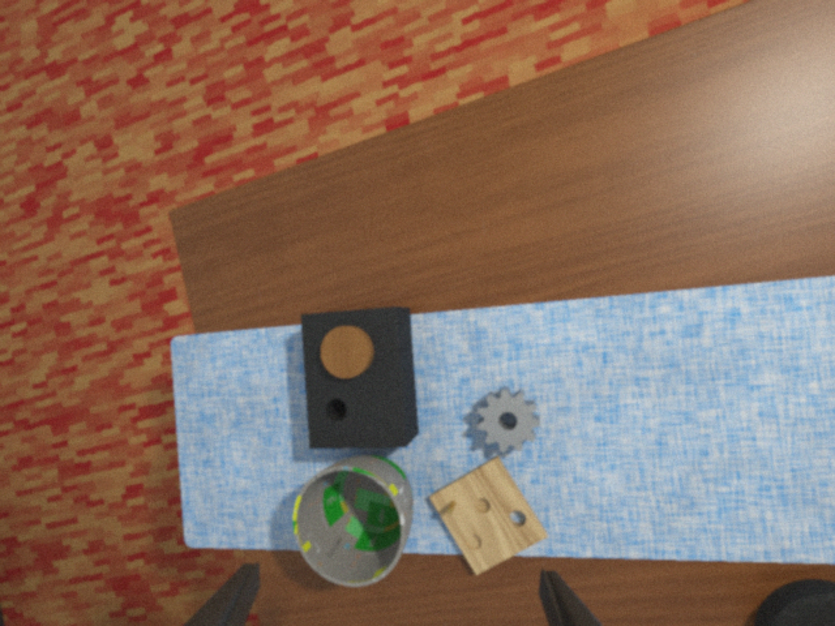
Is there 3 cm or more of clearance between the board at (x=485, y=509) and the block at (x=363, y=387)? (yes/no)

Yes.

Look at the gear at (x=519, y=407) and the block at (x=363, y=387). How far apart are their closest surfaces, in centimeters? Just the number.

5

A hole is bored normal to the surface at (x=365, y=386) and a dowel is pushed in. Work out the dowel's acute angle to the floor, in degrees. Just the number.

90

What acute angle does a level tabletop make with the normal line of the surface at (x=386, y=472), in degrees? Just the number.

6

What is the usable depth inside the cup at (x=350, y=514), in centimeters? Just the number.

7

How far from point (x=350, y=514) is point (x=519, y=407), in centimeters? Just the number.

19

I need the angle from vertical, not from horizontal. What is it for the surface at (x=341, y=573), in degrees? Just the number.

3

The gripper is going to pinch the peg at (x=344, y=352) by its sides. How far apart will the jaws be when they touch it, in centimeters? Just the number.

4

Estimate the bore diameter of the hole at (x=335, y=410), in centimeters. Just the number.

2

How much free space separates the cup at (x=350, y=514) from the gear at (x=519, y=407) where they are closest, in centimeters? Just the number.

7

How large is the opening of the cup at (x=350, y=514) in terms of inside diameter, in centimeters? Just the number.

9

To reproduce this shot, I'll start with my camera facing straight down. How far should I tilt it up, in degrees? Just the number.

13

